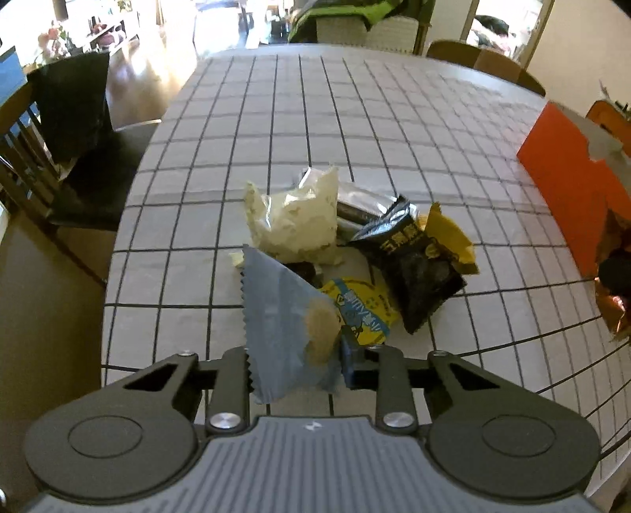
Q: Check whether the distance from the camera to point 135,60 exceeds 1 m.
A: Yes
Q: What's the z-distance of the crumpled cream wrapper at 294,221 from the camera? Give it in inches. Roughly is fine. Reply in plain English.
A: The distance between the lens and the crumpled cream wrapper at 294,221 is 7 in.
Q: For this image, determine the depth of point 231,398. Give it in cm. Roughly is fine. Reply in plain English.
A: In camera coordinates, point 231,398 has a depth of 7 cm.
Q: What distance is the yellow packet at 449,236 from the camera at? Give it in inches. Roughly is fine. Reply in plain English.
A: The estimated depth of the yellow packet at 449,236 from the camera is 7 in.
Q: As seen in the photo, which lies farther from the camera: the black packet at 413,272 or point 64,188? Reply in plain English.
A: Looking at the black packet at 413,272 and point 64,188, the one further back is point 64,188.
